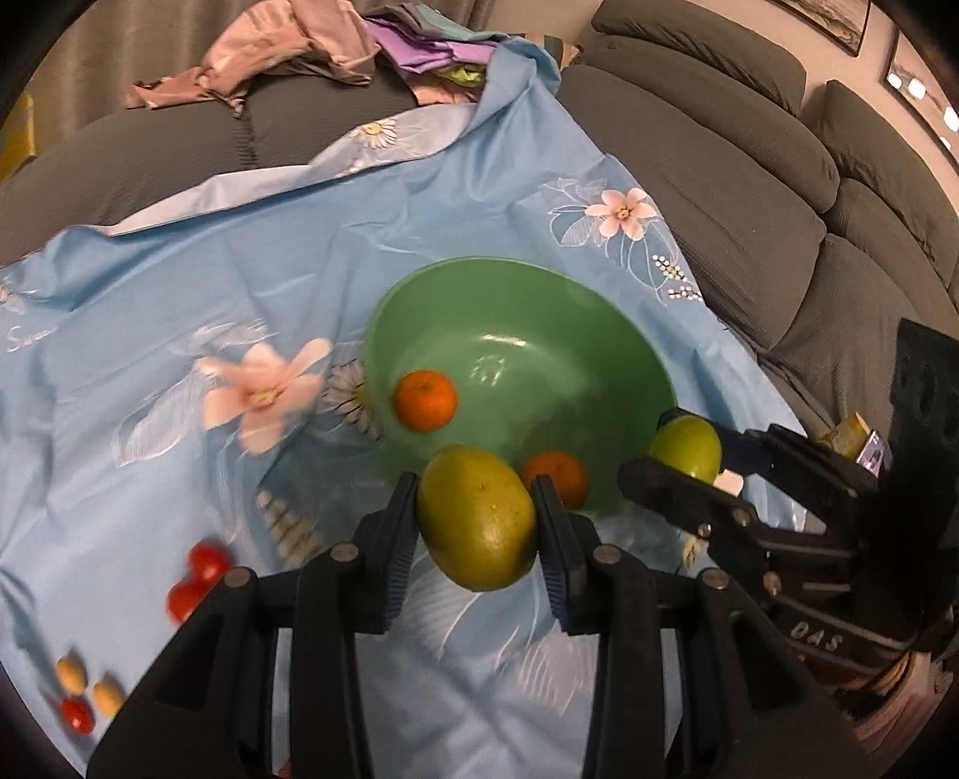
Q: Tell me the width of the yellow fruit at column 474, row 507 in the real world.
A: ~3 cm.
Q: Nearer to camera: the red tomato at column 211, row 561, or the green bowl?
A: The red tomato.
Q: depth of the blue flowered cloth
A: ~23 cm.
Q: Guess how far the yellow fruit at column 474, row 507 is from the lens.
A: ~9 cm.
